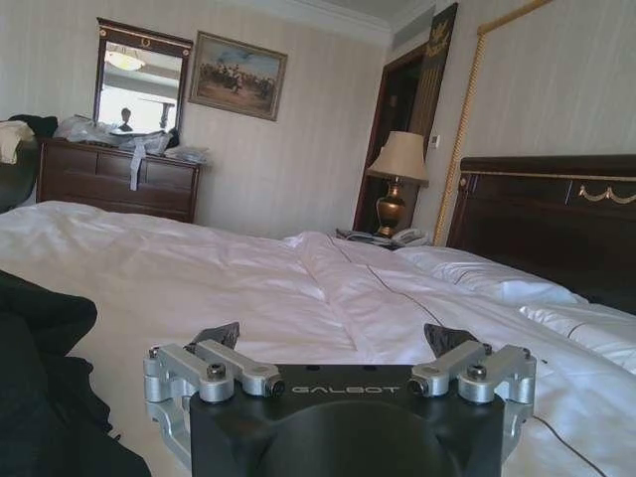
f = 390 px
Between the surface at column 30, row 68 and the surface at column 533, row 446, what's the distance? In centimeters, please. -> Around 412 cm
Estimate the camera's range to the surface at column 573, row 162. In centimeters, please. -> Around 157 cm
Which of the surface at column 30, row 68 and the surface at column 576, row 230 is the camera farther from? -> The surface at column 30, row 68
